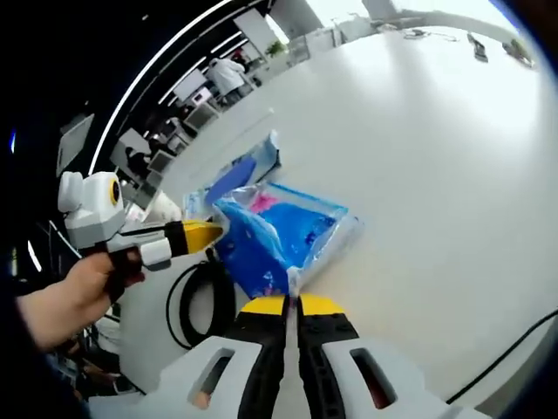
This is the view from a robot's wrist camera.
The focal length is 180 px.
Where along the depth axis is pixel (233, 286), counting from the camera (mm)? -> 169 millimetres
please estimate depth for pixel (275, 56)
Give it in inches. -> 90.3 inches
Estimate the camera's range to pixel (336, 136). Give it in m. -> 0.216 metres
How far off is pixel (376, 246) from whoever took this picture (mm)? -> 123 millimetres
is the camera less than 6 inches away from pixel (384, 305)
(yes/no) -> yes
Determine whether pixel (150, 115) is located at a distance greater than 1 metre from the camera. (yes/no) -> yes
